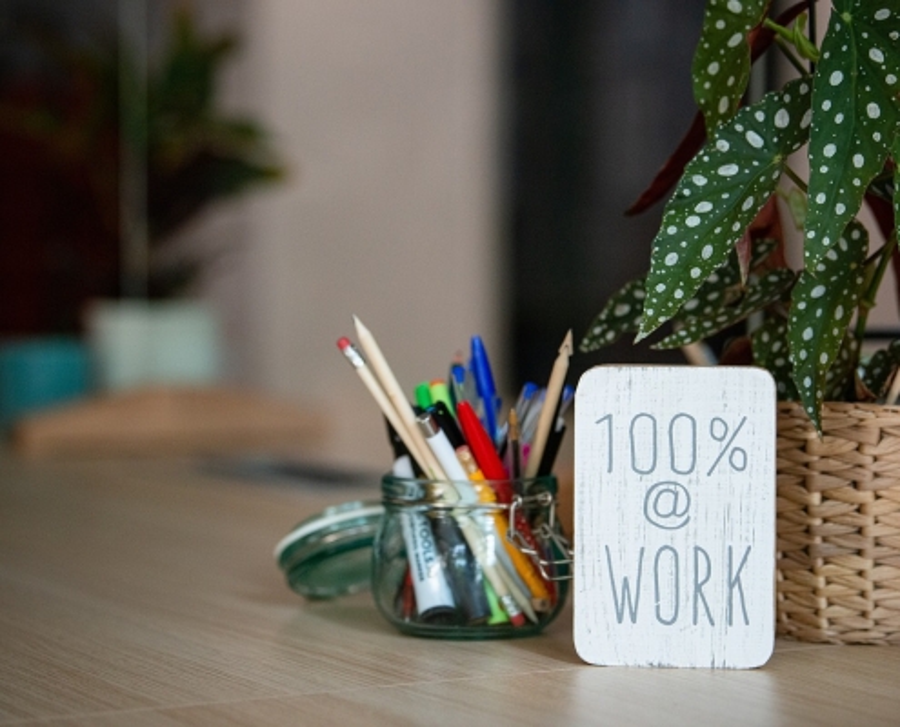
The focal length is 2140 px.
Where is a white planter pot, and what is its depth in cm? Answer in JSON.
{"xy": [153, 344], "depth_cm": 263.8}
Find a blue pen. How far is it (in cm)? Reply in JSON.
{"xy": [484, 386], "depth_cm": 112.8}
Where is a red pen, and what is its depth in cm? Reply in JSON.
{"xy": [495, 473], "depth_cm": 109.4}
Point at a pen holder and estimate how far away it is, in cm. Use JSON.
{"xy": [470, 558], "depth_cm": 107.7}
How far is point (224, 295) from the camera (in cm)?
316.8
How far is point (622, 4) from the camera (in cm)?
290.5
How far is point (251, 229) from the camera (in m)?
3.14
